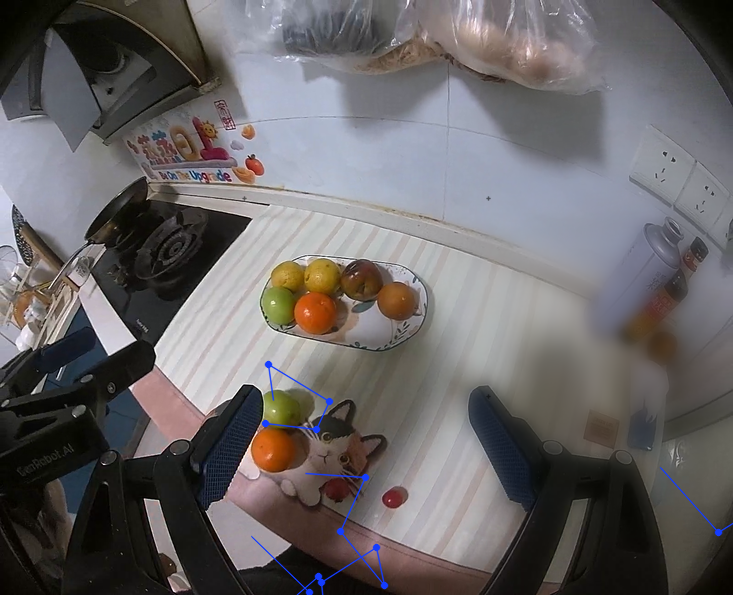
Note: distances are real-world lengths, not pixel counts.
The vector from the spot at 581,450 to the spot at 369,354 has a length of 36.8 cm.
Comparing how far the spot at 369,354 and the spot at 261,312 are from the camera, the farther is the spot at 261,312.
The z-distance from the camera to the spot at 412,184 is 44.3 cm.
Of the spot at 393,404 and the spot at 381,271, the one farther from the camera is the spot at 381,271.
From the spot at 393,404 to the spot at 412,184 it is 35.3 cm.
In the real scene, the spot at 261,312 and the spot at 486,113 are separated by 47.9 cm, point to point.
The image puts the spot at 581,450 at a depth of 28.9 cm.
